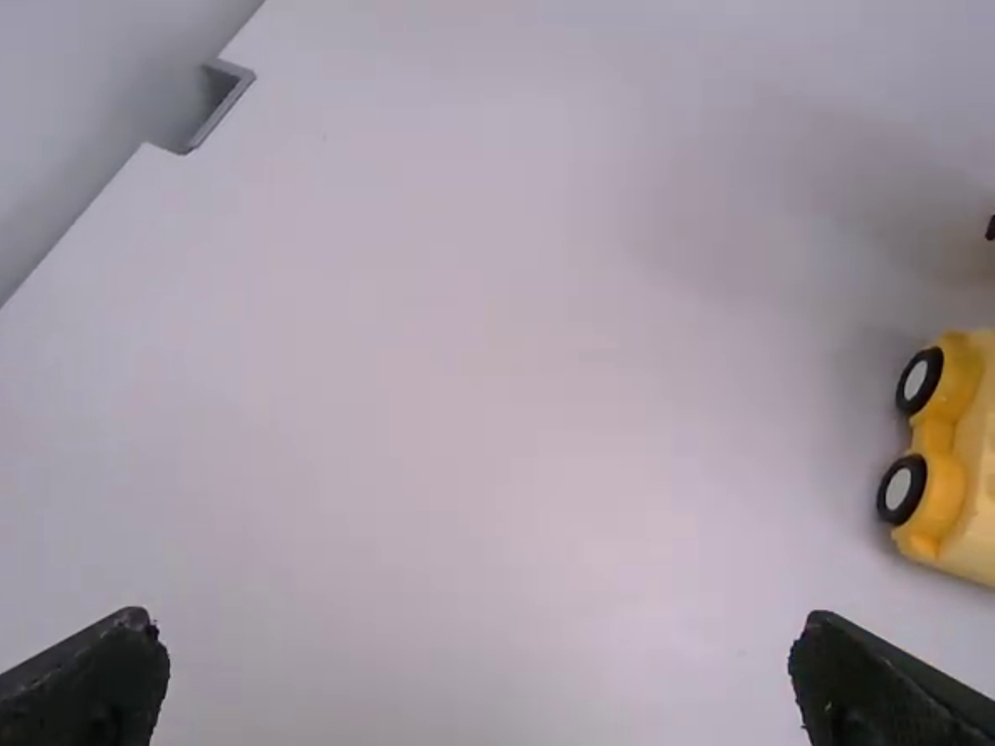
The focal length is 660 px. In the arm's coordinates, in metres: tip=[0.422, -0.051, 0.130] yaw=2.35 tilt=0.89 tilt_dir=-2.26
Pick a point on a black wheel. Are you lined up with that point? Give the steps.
Black wheel: pixel (903, 483)
Where the gripper would land if lowered straight down: (529, 682)
Gap right in the image ≈ 0.145 m
Gap up in the image ≈ 0.068 m
Image right, in the arm's axes = (cos(yaw), sin(yaw)) = (cos(2.35), sin(2.35)) = (-0.703, 0.711)
Image up, in the arm's axes = (-sin(yaw), cos(yaw)) = (-0.711, -0.703)
Move = gap right × image right + gap up × image up = 0.145 × (-0.703, 0.711) + 0.068 × (-0.711, -0.703) = (-0.150, 0.055) m
Goal = tip + move = (0.422, -0.051) + (-0.150, 0.055) = (0.272, 0.004) m
Distance to move = √((-0.150)² + 0.055²) = 0.160 m
Lined up (within 0.02 m)? 0.160 ≥ 0.02, so no
